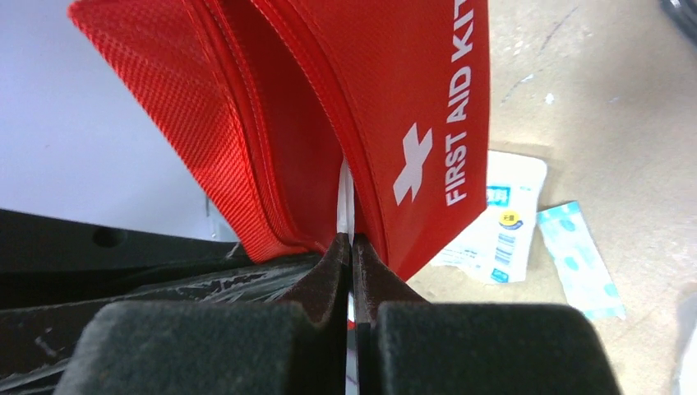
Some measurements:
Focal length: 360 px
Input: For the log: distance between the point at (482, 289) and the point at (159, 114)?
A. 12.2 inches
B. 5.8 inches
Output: A
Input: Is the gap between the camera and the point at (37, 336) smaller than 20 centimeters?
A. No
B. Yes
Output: B
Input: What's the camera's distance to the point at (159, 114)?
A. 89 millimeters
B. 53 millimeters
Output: A
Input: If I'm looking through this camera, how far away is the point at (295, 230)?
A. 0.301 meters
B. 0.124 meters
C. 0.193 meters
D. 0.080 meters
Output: B
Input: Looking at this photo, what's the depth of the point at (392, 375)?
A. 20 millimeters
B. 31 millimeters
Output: B
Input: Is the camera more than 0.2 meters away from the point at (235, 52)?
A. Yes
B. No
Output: B
